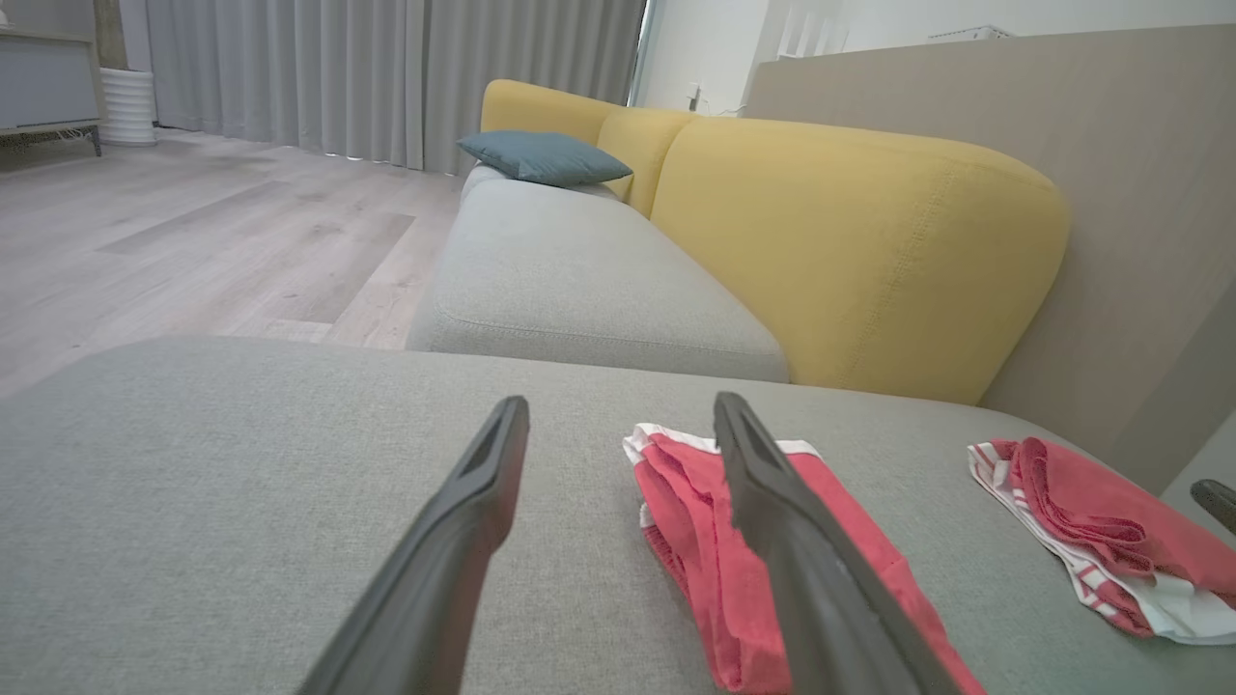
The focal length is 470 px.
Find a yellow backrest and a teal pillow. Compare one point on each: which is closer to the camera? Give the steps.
Yellow backrest: at (882, 237), depth ≈ 64.8 cm
Teal pillow: at (543, 157), depth ≈ 159.4 cm
Comparison: 64.8 < 159.4
Closer: yellow backrest
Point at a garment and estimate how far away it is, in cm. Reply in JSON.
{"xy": [718, 572], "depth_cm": 19.9}
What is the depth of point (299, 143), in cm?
312.6
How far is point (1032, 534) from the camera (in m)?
0.357
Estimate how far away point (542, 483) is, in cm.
29.7
